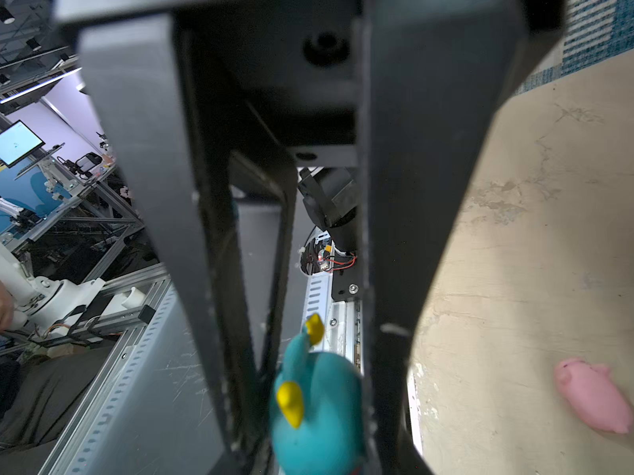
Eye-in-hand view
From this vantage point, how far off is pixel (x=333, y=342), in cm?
approx. 33.7 centimetres
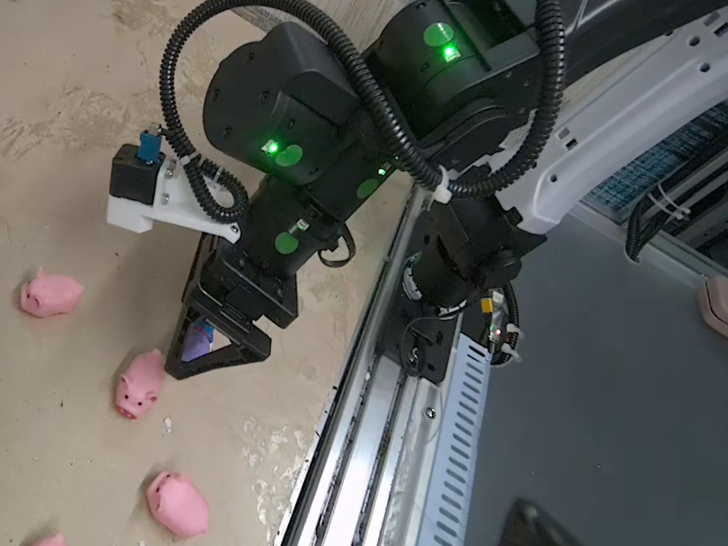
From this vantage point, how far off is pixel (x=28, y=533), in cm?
approx. 32.2 centimetres
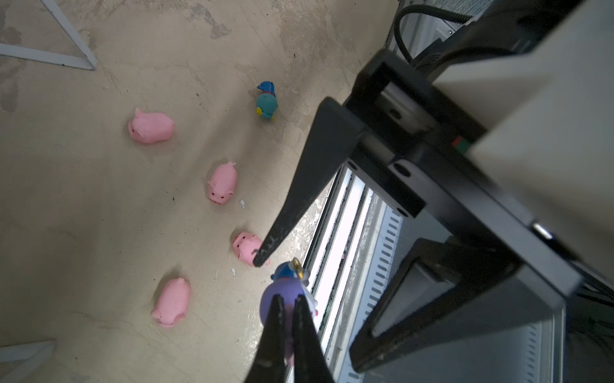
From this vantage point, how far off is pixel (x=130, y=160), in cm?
approx. 25.5 centimetres
